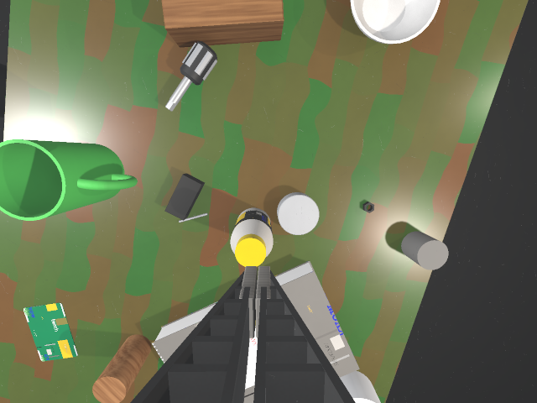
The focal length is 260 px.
how far r the fingers from the surface at x=351, y=181
Give it in inches.
9.7 in
Tell me how much farther the gripper must advance to line up with the block at x=223, y=21. Give it in inches.
6.4 in
Give the horizontal offset in the image from the fingertips to the screwdriver at x=194, y=70. Give it in inches.
left by 3.0 in
